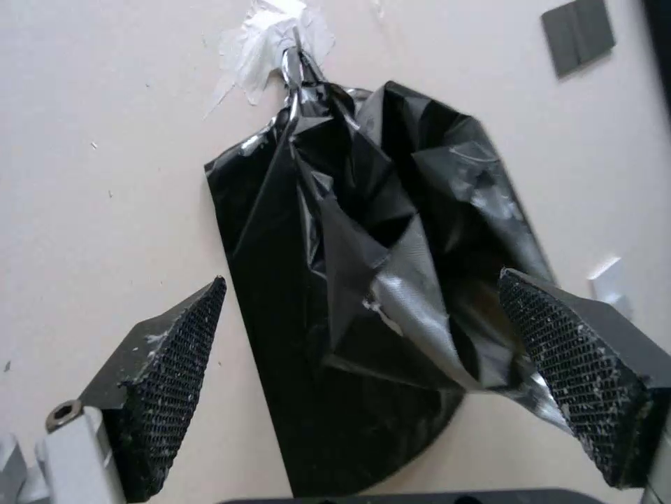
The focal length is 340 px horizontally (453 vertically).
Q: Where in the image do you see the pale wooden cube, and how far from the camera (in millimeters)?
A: This photo doesn't show any pale wooden cube.
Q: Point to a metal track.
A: I'd need a view that shows the metal track, and this one doesn't.
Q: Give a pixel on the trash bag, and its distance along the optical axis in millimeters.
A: (x=363, y=280), 228 millimeters
